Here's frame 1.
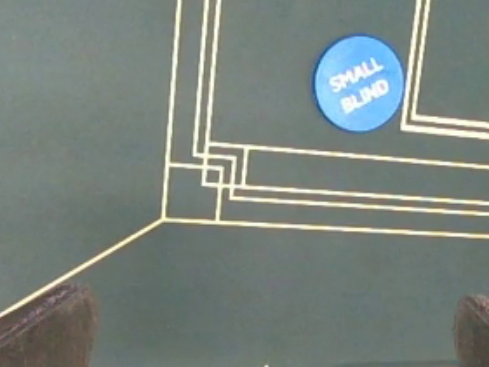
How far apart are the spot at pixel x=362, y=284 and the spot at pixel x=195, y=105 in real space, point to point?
about 5.2 inches
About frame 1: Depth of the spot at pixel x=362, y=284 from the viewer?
about 14.7 inches
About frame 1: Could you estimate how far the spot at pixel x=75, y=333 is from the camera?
about 5.6 inches
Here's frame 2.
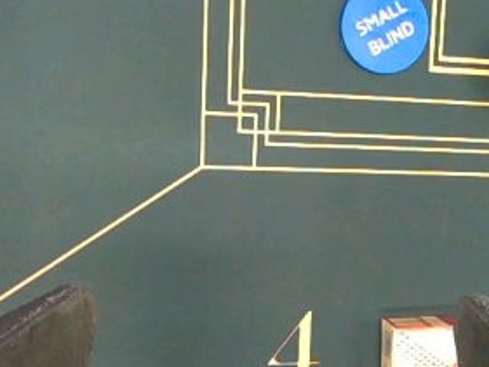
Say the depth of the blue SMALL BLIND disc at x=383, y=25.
about 14.3 inches
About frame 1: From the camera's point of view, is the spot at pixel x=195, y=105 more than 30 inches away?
nope
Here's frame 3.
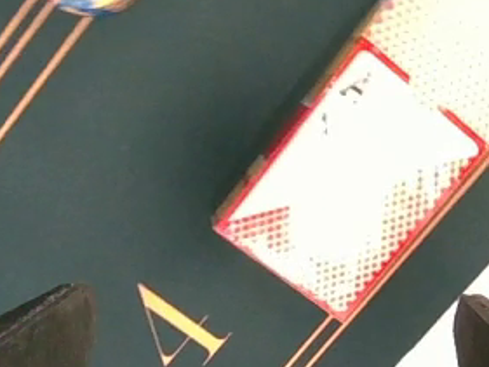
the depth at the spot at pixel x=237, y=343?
about 11.5 inches
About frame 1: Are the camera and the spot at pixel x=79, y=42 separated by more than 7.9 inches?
yep
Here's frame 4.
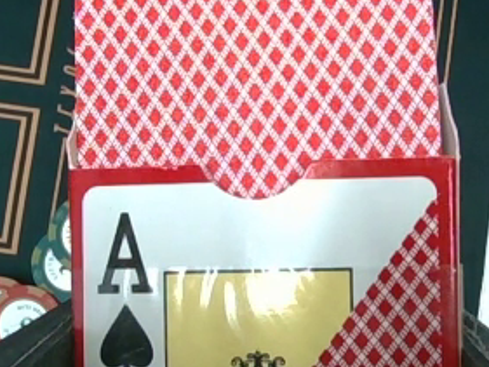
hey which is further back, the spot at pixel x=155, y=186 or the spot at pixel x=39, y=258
the spot at pixel x=39, y=258
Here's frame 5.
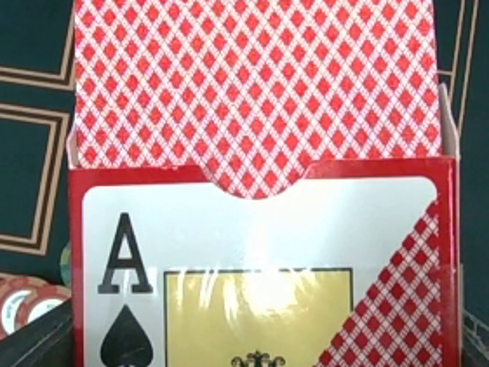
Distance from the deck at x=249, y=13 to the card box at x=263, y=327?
about 2.1 inches
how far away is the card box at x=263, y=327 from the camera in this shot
about 4.4 inches
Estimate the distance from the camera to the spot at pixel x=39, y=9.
about 15.6 inches
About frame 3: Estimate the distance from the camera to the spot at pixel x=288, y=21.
about 10.4 inches
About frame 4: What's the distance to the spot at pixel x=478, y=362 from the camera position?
about 4.0 inches
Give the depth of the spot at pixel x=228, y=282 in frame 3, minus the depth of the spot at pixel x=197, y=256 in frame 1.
-2.7 inches
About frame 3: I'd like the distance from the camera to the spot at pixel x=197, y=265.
about 11.1 inches
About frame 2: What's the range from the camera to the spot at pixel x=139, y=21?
about 13.7 inches
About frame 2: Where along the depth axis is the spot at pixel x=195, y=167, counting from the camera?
about 14.1 inches
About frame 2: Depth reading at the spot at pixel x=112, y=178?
about 13.9 inches
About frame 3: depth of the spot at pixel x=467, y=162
about 10.2 inches
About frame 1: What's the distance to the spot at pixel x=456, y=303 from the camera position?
about 15.2 inches
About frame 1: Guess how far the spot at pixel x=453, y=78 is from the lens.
about 14.4 inches
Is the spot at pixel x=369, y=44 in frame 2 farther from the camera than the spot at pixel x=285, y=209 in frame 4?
yep
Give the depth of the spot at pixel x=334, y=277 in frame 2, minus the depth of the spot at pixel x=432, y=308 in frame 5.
10.5 inches
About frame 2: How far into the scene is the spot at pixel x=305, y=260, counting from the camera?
about 14.6 inches
